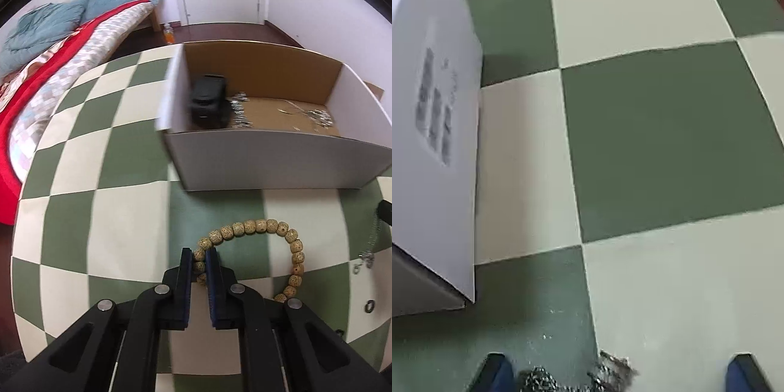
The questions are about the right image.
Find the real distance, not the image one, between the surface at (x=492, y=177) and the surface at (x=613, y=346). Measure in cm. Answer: It's about 7.6 cm.
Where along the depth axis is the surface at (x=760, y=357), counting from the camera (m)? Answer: I'd say 0.119 m.
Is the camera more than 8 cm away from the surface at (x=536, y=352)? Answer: Yes.
